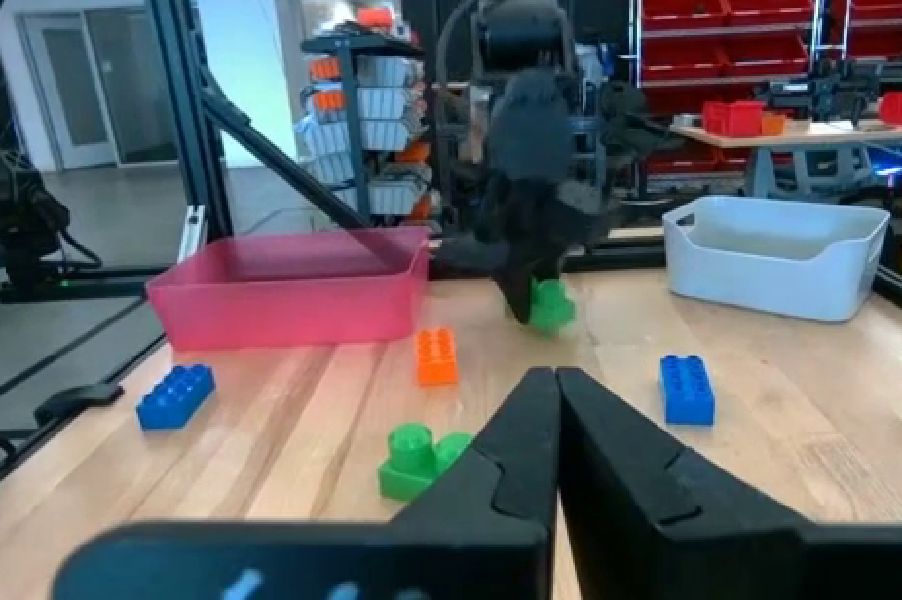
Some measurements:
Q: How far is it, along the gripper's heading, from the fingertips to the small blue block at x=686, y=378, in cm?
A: 30.2
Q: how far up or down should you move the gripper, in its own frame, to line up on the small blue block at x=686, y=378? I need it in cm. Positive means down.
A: +16.7
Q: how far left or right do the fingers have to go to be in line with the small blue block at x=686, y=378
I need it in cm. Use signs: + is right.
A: +12.8
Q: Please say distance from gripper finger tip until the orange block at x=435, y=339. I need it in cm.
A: 43.1
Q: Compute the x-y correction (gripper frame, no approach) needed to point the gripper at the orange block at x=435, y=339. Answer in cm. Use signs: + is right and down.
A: -6.0, +17.8
